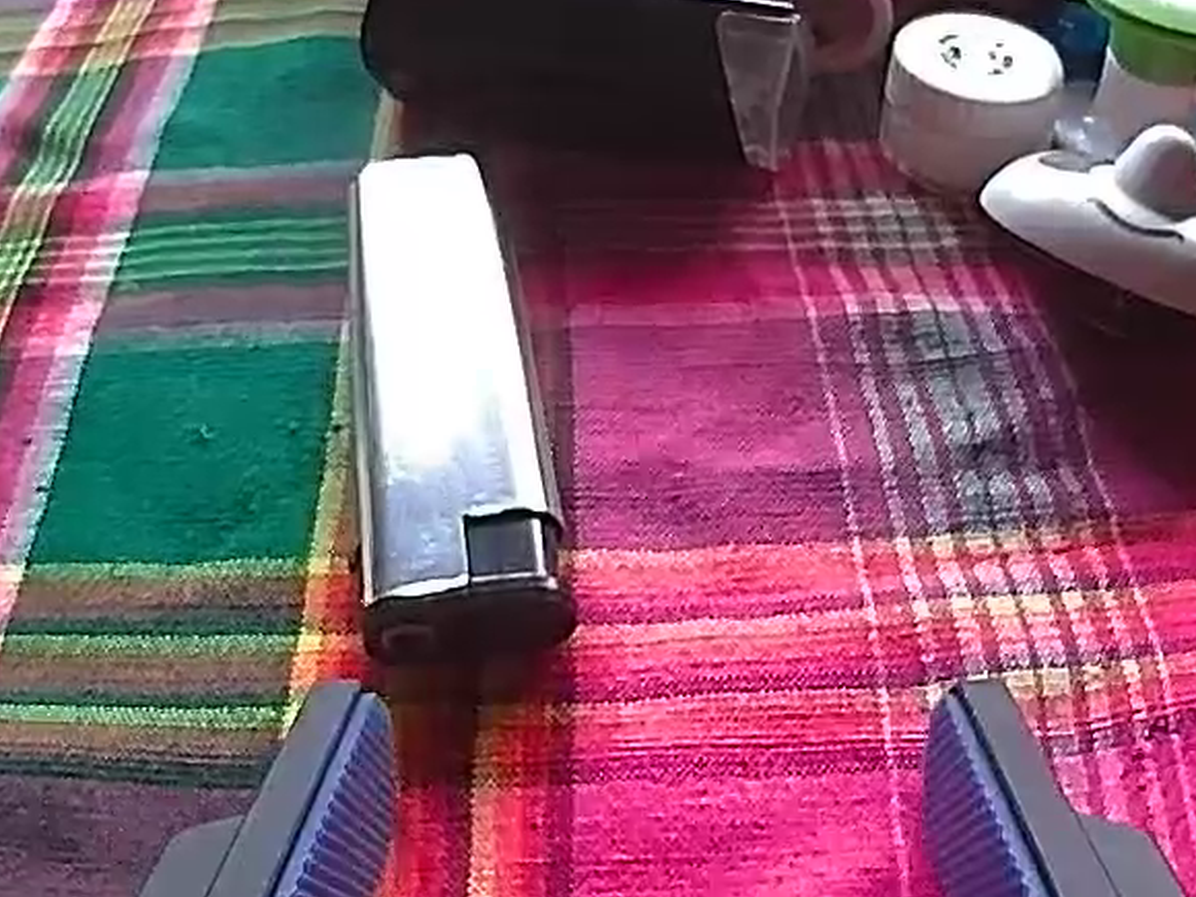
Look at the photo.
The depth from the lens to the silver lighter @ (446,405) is 14.6 cm.
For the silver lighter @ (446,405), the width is 2.1 cm.
